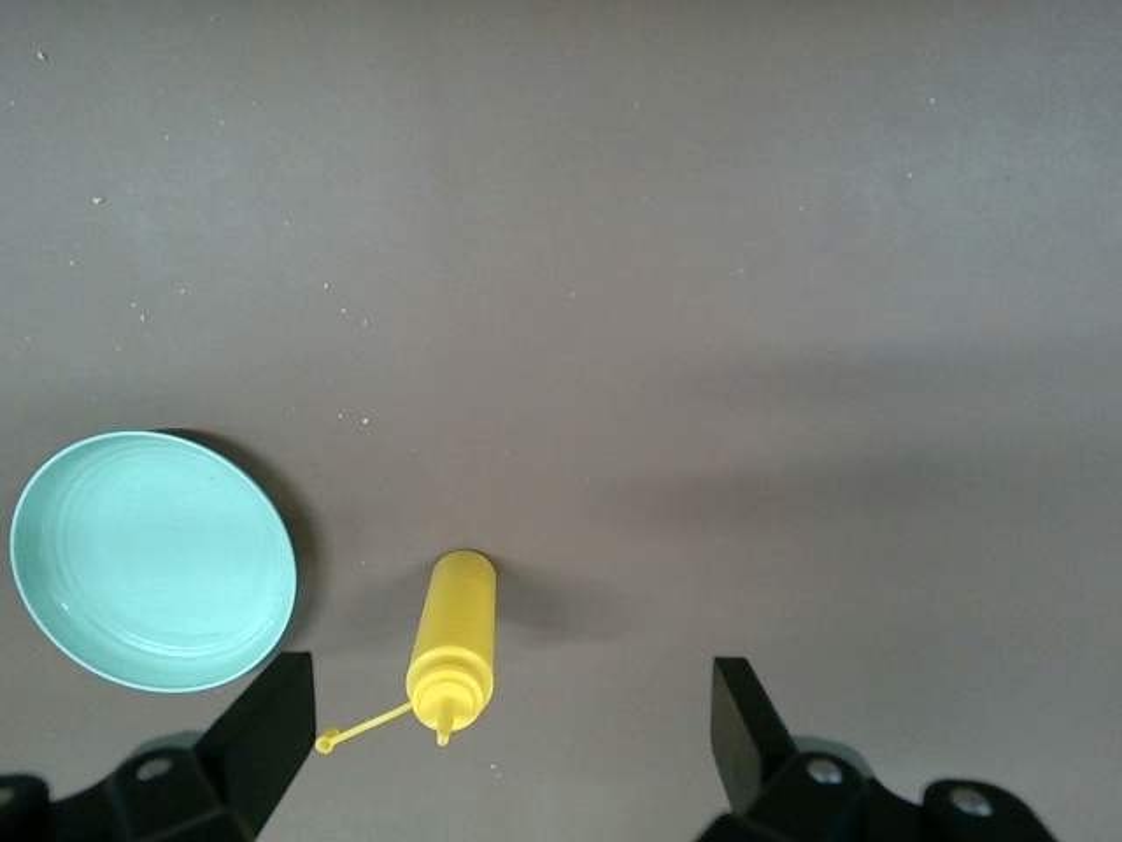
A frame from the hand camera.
need width of the pale mint-green plate
Answer:
20.0 cm
Guess how far the pale mint-green plate is from the lens.
Answer:
49.6 cm
